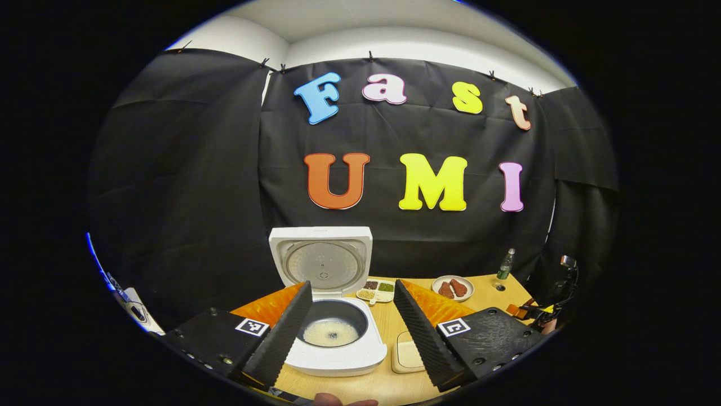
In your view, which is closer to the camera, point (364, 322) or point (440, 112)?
point (364, 322)

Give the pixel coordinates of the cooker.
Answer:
(334,347)

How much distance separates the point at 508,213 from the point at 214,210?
1403 mm

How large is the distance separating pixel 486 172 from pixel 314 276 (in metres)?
0.887

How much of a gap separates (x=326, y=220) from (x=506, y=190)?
93.2 centimetres

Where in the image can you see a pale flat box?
(408,356)

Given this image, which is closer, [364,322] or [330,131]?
[364,322]

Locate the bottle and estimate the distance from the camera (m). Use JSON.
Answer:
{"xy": [505, 265], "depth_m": 0.521}

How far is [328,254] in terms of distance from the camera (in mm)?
388

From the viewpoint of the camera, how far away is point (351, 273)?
43.5cm

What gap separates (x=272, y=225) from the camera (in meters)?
0.884

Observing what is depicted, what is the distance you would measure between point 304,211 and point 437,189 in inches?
25.74

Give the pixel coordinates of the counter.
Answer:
(389,384)

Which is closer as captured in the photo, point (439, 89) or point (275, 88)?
point (439, 89)

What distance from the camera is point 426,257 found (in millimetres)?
811

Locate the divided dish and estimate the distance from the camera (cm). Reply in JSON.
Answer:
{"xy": [376, 292], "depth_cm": 64.3}

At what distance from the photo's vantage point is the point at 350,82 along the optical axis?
2.398ft

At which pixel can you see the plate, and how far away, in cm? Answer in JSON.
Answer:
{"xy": [453, 287], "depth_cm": 60.5}

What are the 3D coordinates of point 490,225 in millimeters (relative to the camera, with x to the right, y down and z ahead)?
(663, 115, 734)

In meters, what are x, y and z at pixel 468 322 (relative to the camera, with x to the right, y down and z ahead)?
(0.056, 0.068, 0.060)

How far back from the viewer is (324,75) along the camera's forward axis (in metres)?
0.726

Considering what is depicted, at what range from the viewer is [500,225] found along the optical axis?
0.714m

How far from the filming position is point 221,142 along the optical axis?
57.6 cm
